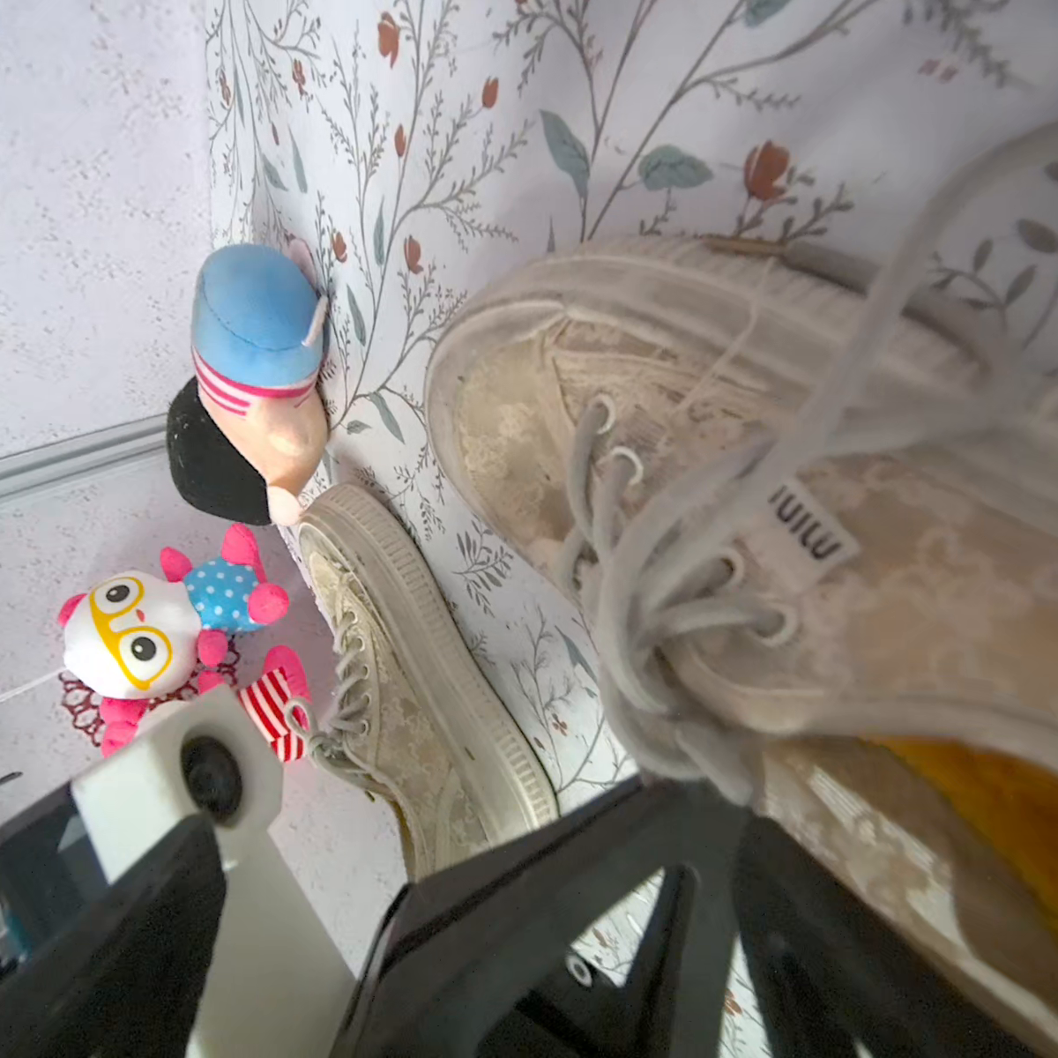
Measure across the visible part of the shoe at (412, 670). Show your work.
Physical span ≈ 9.5 cm
Opposite edges: (321, 723), (462, 642)
Span in the image = √((462 − 321)² + (723 − 642)²) = 163 px
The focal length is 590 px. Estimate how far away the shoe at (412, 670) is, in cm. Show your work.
Distance = focal length × physical span / span in the image = 590 × 9.5 / 163 = 34.4 cm
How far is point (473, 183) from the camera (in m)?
0.224
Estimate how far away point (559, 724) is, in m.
0.315
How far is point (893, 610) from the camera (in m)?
0.089
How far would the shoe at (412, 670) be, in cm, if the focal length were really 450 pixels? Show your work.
Distance = focal length × physical span / span in the image = 450 × 9.5 / 163 = 26.2 cm
